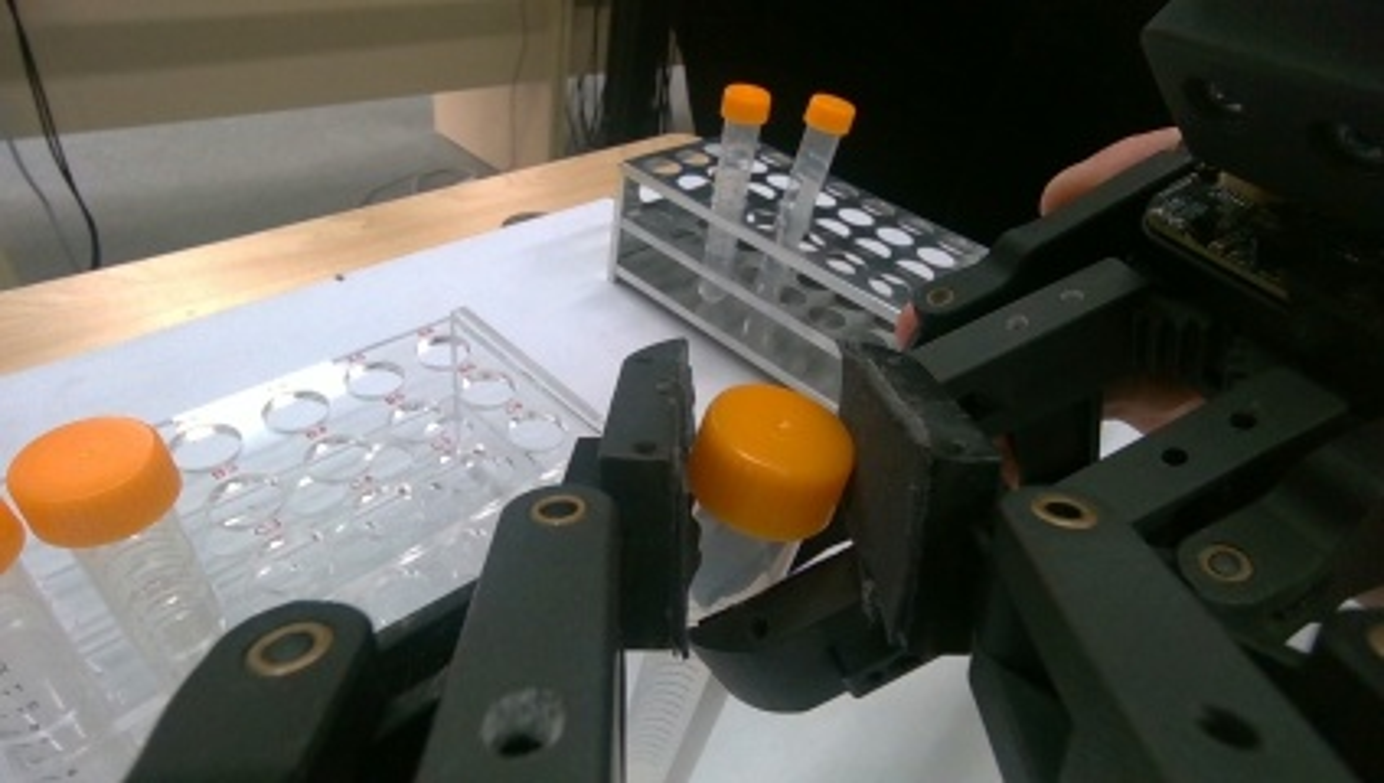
[request] teleop here, will the orange cap at pixel (771, 461) fit between the pads at 4 cm open?
[reply] Yes
